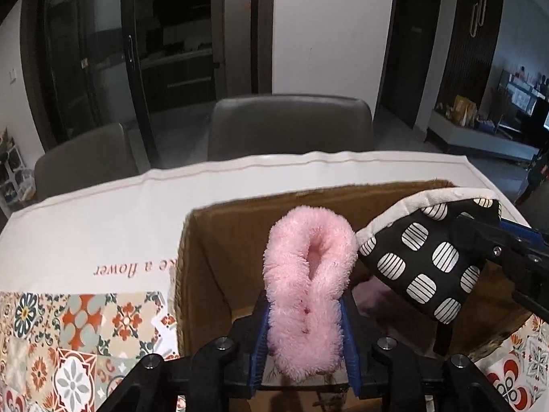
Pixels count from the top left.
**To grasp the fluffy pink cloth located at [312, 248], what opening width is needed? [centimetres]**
3 centimetres

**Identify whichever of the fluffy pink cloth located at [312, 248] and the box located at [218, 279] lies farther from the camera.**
the box

